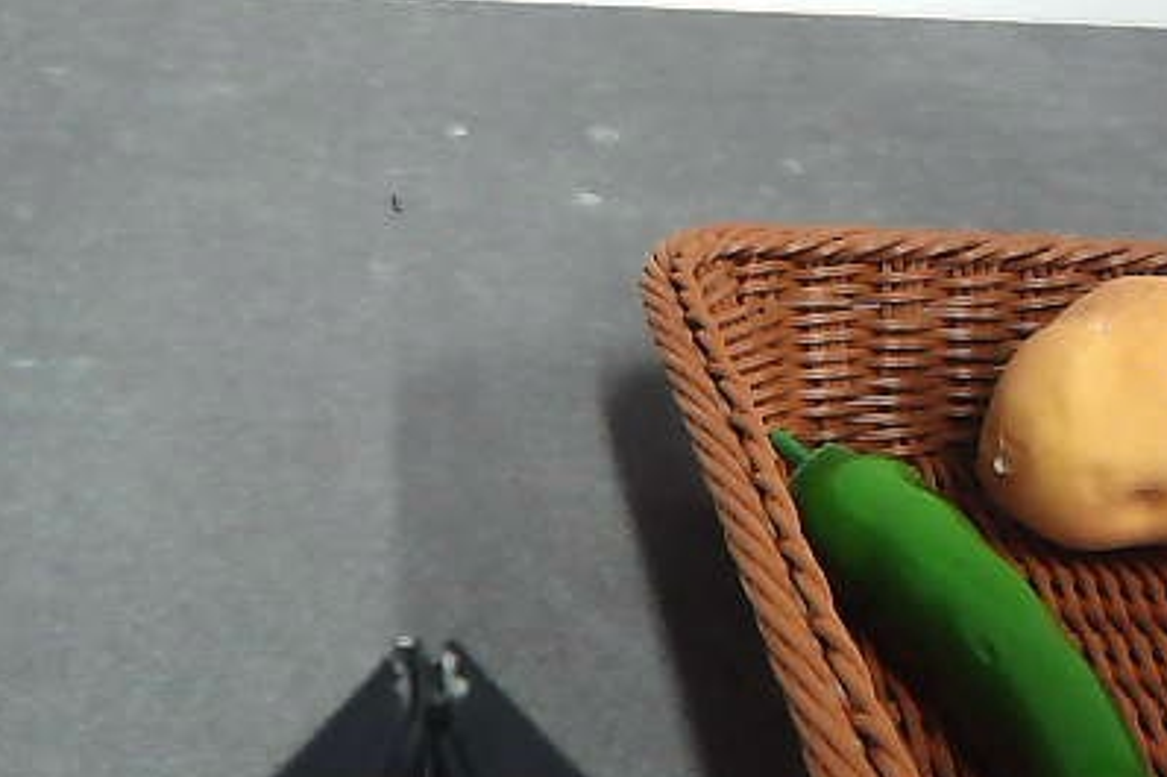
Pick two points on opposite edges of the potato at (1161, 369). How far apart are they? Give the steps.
Actual size ≈ 6.4 cm
Edges: (1161, 277), (1161, 540)
Size in pixels = 540 - 277 = 263 px
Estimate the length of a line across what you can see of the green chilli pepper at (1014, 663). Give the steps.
Actual size ≈ 3.0 cm
Edges: (939, 714), (1064, 631)
Size in pixels = √((1064 - 939)² + (714 - 631)²) = 150 px
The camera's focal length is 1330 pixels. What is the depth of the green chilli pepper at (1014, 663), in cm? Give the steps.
Distance from the camera = focal length × actual size / size in pixels = 1330 × 3.0 / 150 = 26.6 cm
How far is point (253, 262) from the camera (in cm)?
45.8
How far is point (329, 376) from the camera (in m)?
0.400
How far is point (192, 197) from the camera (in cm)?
49.8
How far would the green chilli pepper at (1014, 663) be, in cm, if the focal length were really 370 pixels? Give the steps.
Distance from the camera = focal length × actual size / size in pixels = 370 × 3.0 / 150 = 7.4 cm
